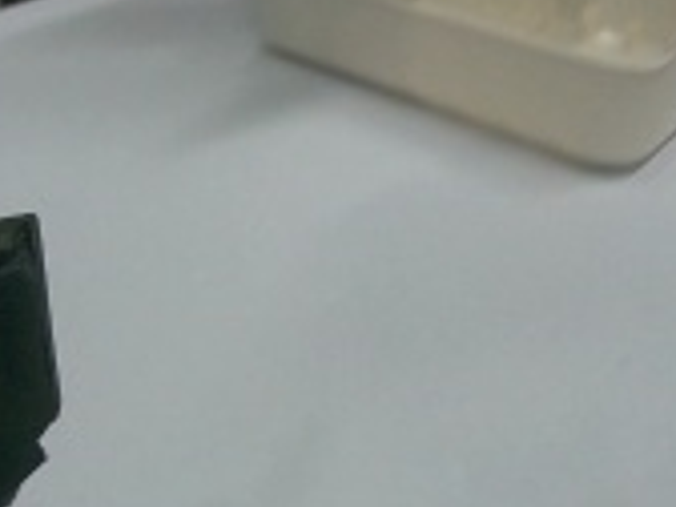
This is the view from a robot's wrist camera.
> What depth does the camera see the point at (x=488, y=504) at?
~8.9 in.
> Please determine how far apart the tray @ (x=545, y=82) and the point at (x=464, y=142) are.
~1.9 in.
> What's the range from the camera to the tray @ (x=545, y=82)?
~13.6 in.
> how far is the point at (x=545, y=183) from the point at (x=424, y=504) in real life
~6.6 in.
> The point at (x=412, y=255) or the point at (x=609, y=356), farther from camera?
The point at (x=412, y=255).
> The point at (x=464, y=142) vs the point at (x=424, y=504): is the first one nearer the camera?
Nope.
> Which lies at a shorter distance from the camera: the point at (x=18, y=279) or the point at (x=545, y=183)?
The point at (x=18, y=279).
